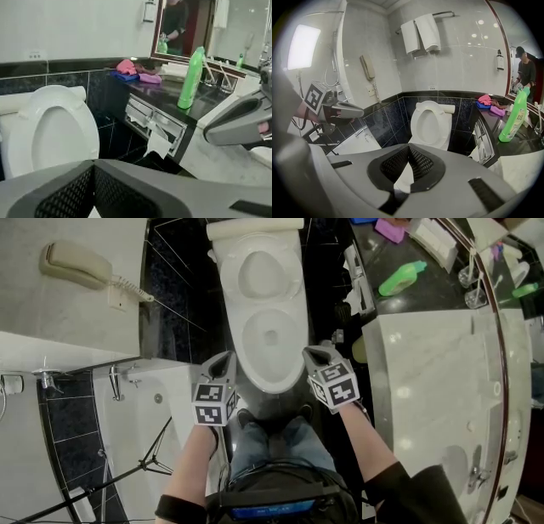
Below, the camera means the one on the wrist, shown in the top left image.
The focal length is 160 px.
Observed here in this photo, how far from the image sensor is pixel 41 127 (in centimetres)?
47.4

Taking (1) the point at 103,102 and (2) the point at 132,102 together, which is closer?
(2) the point at 132,102

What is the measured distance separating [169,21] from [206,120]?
758 mm

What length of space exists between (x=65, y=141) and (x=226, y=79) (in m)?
0.968

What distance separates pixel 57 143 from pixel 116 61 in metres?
0.557

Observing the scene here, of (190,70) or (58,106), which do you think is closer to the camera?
(58,106)

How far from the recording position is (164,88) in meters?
0.827

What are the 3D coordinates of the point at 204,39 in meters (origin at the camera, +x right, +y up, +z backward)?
(0.506, 0.471, -1.063)

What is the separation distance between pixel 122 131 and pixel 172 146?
611 millimetres

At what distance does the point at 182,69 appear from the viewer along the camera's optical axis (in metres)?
1.004

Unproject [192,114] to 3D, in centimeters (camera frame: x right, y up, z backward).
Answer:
(21.8, -2.4, -62.2)

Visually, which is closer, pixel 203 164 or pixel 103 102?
pixel 203 164

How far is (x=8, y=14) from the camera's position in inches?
14.99

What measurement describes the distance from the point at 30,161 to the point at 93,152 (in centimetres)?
26.3

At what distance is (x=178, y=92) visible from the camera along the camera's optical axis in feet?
2.688

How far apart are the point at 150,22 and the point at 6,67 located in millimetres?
808

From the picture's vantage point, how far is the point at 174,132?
26.18 inches

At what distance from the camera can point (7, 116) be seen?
0.497 m

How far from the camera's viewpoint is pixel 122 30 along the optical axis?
805 mm

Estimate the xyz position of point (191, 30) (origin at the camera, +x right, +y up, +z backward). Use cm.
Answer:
(42.2, 54.2, -105.6)

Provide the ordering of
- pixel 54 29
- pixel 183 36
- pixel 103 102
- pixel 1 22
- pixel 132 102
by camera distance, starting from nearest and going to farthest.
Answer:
pixel 1 22, pixel 54 29, pixel 132 102, pixel 103 102, pixel 183 36

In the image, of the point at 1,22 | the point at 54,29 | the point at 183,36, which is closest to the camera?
the point at 1,22

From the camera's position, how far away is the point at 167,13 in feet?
3.172
